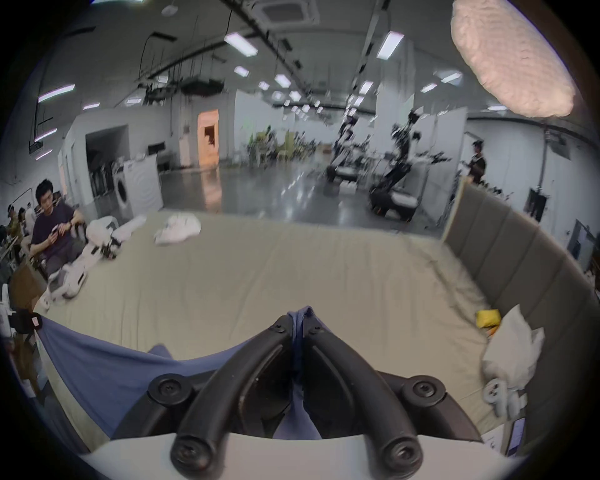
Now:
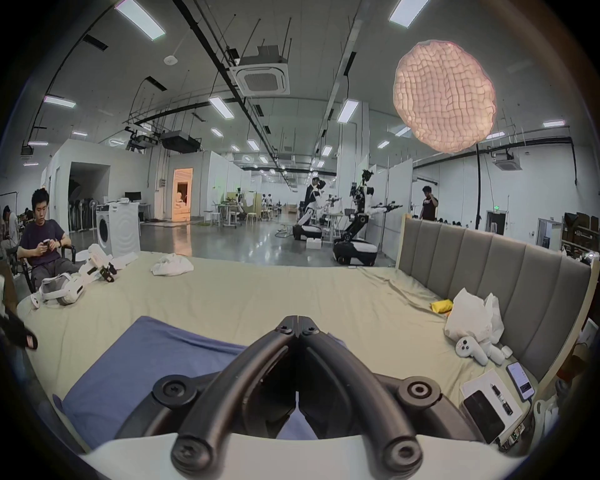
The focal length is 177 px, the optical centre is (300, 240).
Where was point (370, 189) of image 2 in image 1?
[417, 134]
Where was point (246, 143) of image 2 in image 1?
[274, 79]
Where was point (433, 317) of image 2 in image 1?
[475, 335]
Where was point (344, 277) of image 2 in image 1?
[383, 250]
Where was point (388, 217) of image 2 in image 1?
[433, 169]
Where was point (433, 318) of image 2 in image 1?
[474, 335]
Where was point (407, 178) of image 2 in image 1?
[458, 128]
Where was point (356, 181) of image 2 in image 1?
[399, 122]
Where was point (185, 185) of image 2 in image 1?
[211, 127]
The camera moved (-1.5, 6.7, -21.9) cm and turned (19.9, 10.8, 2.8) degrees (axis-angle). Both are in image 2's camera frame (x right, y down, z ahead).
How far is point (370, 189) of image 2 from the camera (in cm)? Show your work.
In image 1: (417, 134)
Lens distortion: too large to triangulate
Depth by eye ≈ 234.4 cm
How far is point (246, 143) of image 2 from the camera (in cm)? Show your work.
In image 1: (274, 79)
Lens distortion: too large to triangulate
Depth by eye ≈ 660.1 cm
